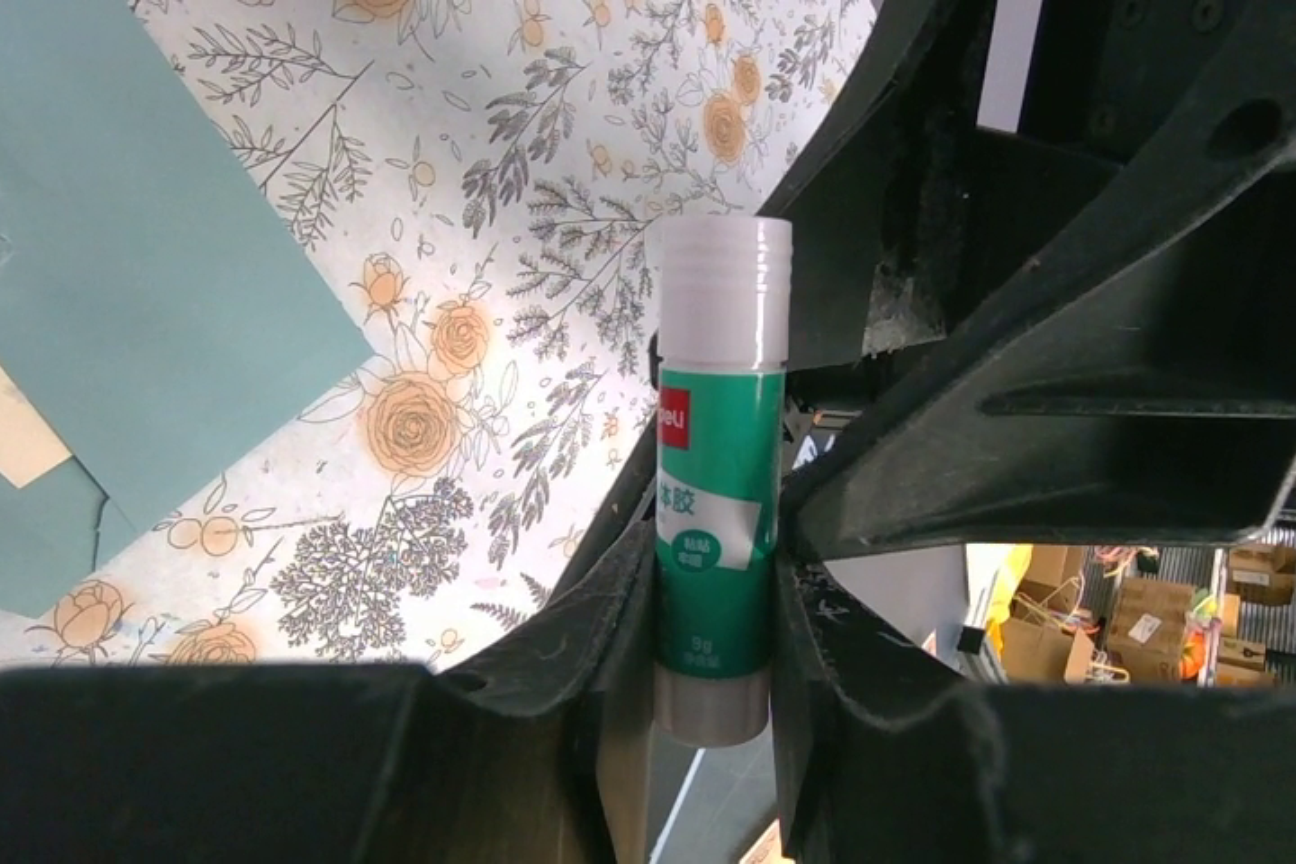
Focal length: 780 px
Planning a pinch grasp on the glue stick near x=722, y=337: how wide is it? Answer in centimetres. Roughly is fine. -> 2 cm
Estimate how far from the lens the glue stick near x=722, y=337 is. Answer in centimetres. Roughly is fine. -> 11 cm
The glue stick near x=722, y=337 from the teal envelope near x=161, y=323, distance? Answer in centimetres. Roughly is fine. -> 21 cm
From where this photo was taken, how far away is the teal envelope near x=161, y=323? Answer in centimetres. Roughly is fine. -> 23 cm
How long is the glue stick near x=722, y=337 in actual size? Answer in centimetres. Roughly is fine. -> 8 cm
